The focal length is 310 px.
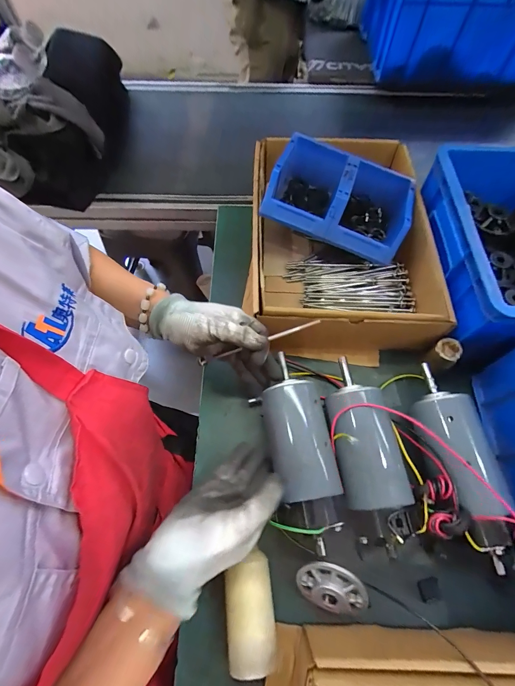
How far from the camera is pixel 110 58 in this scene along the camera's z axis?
0.766m

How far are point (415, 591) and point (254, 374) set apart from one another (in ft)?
0.989

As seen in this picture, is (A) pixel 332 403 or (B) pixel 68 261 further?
(A) pixel 332 403

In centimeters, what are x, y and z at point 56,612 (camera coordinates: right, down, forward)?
(-12.6, 16.8, 19.4)

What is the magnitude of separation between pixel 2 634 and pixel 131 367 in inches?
7.58

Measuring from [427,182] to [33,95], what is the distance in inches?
27.94

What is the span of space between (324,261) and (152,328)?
0.309 m

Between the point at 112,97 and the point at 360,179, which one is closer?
the point at 360,179

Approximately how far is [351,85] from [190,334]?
924mm

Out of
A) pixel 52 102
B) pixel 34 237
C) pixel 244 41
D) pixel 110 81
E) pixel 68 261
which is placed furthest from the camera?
pixel 244 41

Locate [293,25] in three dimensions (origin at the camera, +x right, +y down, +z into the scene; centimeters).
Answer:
(13.1, -114.5, 112.0)

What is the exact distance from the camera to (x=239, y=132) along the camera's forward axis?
2.710 ft

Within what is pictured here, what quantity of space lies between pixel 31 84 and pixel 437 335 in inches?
32.83

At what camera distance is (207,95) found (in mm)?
870

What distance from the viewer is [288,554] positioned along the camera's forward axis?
374mm

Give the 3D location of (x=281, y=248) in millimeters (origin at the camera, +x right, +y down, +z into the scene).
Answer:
(42, -167, 548)

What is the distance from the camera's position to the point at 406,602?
0.340 meters

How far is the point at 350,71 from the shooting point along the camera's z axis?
85.7 cm

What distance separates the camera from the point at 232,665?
29.0 cm

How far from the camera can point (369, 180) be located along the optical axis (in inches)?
20.18

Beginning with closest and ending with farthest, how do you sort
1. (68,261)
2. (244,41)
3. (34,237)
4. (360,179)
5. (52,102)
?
1. (34,237)
2. (68,261)
3. (360,179)
4. (52,102)
5. (244,41)

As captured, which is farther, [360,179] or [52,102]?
[52,102]

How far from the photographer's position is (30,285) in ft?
0.756
